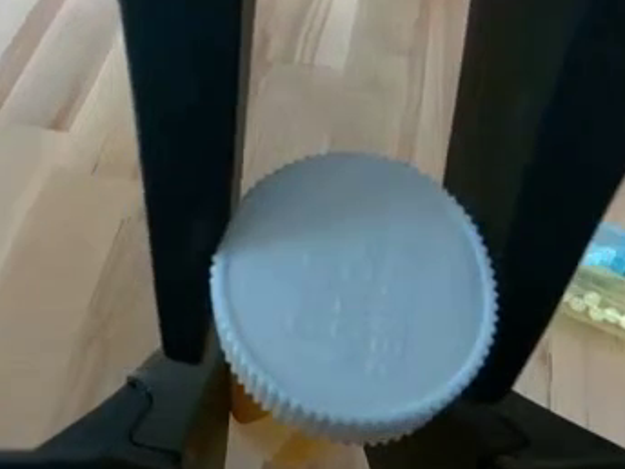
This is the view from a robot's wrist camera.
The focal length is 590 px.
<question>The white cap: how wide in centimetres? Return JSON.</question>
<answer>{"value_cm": 3.1}</answer>
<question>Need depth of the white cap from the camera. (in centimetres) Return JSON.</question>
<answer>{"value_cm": 6.4}</answer>
